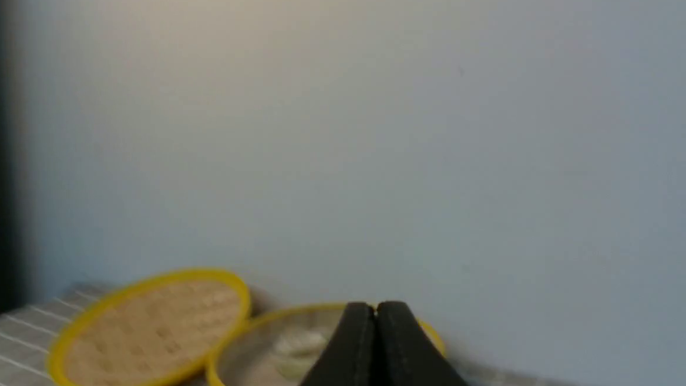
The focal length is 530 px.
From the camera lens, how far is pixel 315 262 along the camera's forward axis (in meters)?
0.745

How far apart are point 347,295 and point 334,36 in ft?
1.128

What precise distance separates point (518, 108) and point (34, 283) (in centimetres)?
96.4

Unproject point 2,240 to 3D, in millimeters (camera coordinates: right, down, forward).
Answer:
(-666, 93, 1067)

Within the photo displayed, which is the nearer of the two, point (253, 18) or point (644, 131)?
point (644, 131)

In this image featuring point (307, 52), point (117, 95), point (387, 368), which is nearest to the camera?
point (387, 368)

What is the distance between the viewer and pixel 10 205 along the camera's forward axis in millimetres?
1029

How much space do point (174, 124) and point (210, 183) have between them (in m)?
0.101

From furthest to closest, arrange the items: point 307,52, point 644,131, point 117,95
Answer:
1. point 117,95
2. point 307,52
3. point 644,131

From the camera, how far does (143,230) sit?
2.901 feet

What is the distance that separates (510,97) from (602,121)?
0.307 ft

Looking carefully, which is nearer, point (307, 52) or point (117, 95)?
point (307, 52)

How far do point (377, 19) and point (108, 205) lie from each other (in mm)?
565

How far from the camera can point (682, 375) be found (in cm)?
55.7

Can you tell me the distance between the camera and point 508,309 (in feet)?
2.083

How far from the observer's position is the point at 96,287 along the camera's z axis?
3.219ft

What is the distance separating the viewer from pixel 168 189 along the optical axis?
83.3 centimetres

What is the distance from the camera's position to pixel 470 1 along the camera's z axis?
0.562 m

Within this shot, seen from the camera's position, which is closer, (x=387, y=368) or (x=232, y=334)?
(x=387, y=368)

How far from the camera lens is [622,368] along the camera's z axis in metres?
0.585

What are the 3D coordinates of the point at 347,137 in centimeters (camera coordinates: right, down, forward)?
(0.6, -6.9, 66.6)

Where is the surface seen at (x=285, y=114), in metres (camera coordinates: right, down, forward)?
(-0.076, -0.103, 0.702)

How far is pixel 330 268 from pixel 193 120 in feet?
0.957
